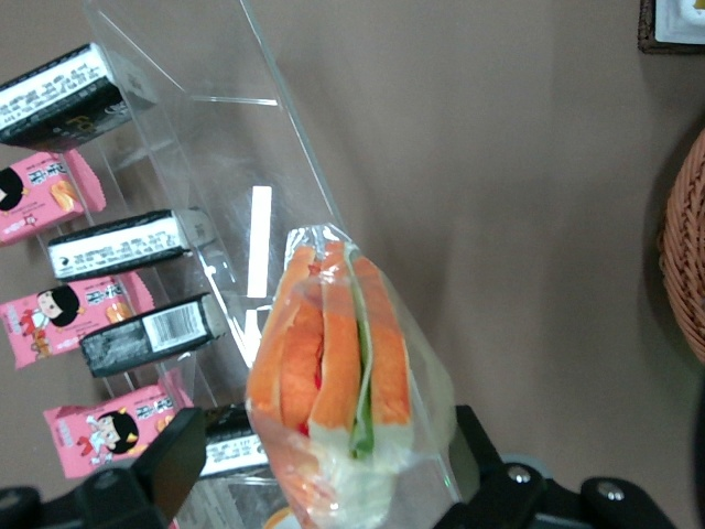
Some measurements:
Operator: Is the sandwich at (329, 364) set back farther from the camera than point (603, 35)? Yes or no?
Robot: No.
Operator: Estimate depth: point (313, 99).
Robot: 14.2 inches.
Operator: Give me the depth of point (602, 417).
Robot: 14.7 inches.
